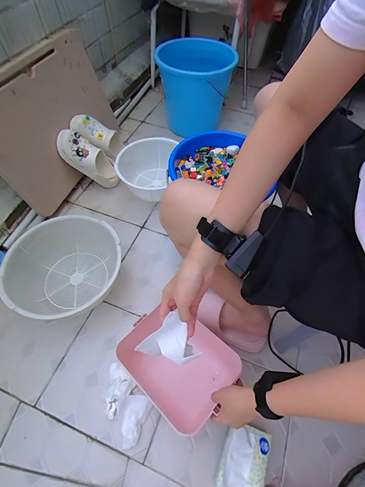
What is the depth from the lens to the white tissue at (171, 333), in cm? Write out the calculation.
Opposite edges: (176, 309), (135, 351)
Actual size across the line of sight ≈ 9.4 cm
Size in the image = √((176 − 135)² + (351 − 309)²) = 59 px
Focal length ≈ 250 px
Distance from the camera = focal length × actual size ÷ size in the image = 250 × 9.4 ÷ 59 = 39.8 cm
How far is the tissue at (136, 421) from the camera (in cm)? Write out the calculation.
Opposite edges: (140, 394), (127, 450)
Actual size across the line of sight ≈ 13.7 cm
Size in the image = √((140 − 127)² + (450 − 394)²) = 57 px
Distance from the camera = focal length × actual size ÷ size in the image = 250 × 13.7 ÷ 57 = 60.1 cm
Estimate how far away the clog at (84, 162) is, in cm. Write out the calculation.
Opposite edges: (57, 137), (119, 181)
Actual size across the line of sight ≈ 29.2 cm
Size in the image = √((119 − 57)² + (181 − 137)²) = 76 px
Distance from the camera = focal length × actual size ÷ size in the image = 250 × 29.2 ÷ 76 = 96.1 cm
